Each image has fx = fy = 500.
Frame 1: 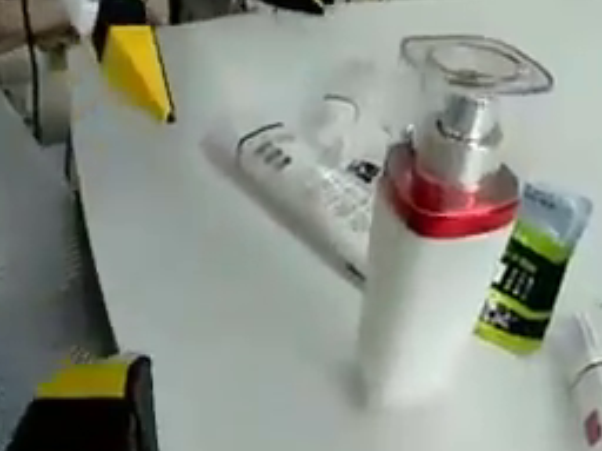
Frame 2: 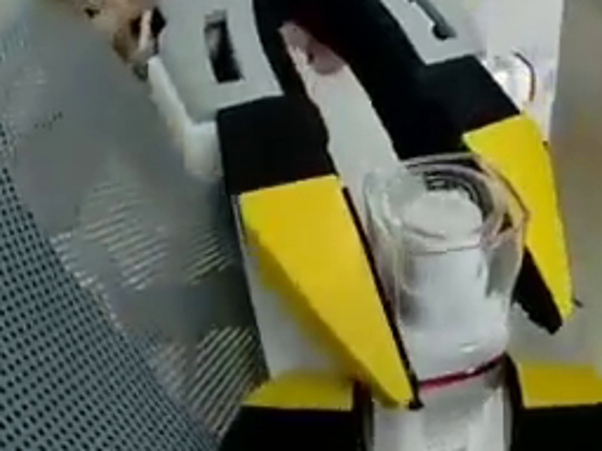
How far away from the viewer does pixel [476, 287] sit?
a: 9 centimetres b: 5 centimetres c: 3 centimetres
a
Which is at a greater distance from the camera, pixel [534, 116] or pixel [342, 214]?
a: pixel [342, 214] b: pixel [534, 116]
b
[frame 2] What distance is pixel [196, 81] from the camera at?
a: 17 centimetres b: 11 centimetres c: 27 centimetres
b
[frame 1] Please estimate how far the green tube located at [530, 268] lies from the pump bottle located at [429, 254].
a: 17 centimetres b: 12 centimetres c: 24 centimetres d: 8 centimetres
a
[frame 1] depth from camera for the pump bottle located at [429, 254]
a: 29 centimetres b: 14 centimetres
b
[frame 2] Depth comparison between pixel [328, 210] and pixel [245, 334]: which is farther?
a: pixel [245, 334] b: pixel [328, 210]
a
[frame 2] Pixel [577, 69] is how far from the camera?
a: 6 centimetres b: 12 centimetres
b
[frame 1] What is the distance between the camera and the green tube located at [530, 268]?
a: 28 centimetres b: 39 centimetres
a
